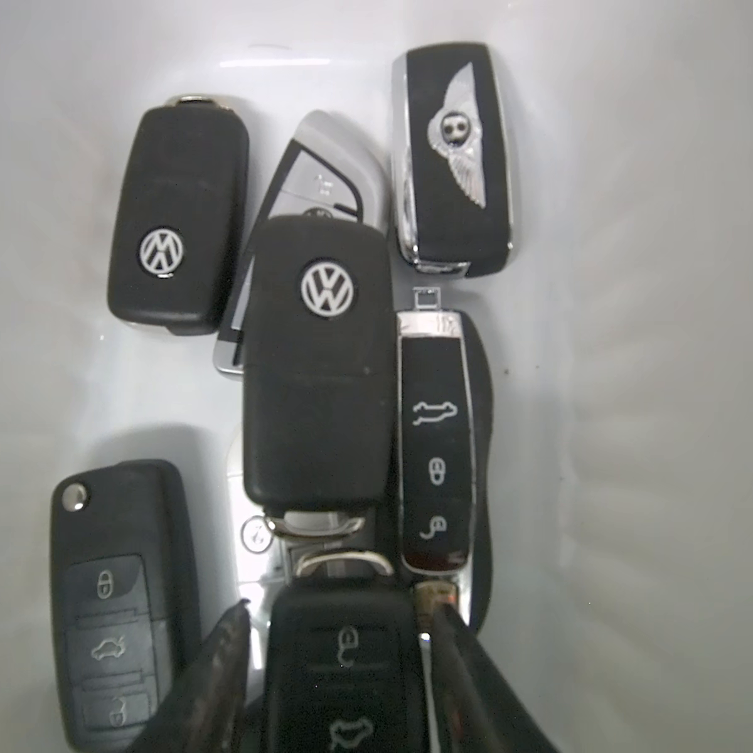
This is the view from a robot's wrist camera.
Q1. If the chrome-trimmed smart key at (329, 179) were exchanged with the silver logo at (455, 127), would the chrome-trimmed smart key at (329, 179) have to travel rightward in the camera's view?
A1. Yes

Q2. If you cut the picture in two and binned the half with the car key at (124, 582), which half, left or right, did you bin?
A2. Left

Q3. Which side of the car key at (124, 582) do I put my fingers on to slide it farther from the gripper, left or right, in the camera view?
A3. Right

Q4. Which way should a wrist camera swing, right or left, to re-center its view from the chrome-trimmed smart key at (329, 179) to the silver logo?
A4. Right

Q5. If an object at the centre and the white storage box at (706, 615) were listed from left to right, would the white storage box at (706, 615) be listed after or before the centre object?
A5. After

